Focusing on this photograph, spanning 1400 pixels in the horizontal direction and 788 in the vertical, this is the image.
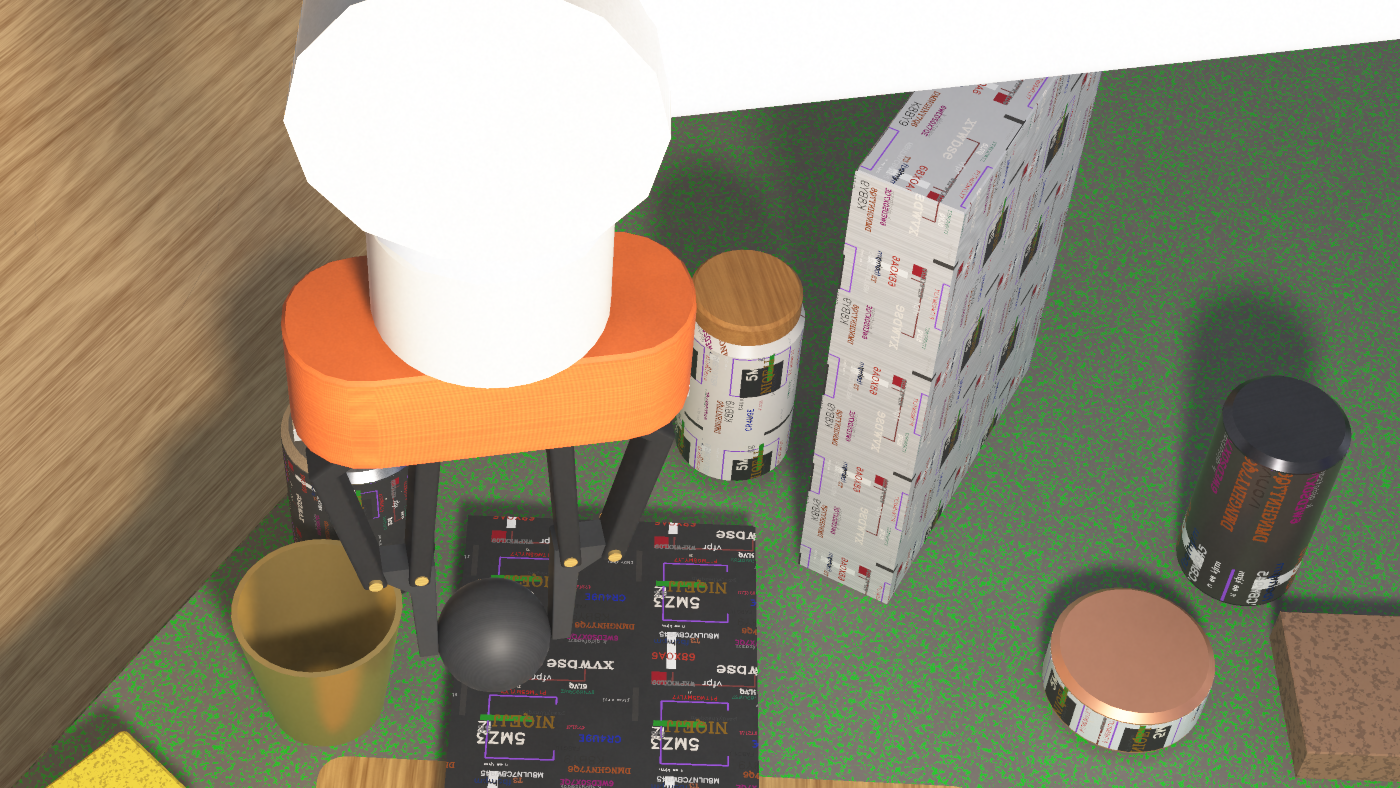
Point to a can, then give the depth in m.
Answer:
(1262, 489), 1.185 m

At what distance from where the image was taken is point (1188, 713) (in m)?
1.178

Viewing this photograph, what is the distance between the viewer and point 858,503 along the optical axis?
1202mm

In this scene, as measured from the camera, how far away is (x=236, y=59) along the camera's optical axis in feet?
4.413

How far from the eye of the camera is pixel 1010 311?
1232 millimetres

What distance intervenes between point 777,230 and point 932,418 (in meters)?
0.308

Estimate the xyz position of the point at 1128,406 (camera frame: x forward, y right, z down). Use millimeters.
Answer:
(1352, 249, 7)

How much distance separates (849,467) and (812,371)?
178 mm

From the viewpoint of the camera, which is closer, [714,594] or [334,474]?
[334,474]

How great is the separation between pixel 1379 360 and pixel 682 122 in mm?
456

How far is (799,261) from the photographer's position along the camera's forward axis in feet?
4.640

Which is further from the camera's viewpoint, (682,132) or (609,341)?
(682,132)

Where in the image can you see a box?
(936, 311)

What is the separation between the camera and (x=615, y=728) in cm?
116.3

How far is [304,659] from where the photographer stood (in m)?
1.201

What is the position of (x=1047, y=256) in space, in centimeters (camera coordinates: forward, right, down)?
(126.9, 19.0, -7.5)

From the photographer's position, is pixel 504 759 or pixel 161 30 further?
pixel 161 30

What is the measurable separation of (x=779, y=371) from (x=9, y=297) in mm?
415

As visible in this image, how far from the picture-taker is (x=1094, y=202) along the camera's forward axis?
1463 millimetres
